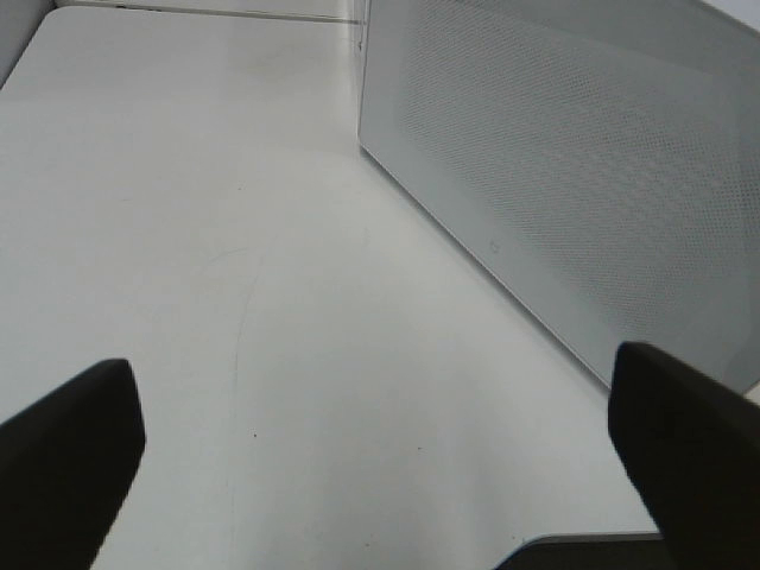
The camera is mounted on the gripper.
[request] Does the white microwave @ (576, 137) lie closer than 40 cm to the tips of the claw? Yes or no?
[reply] yes
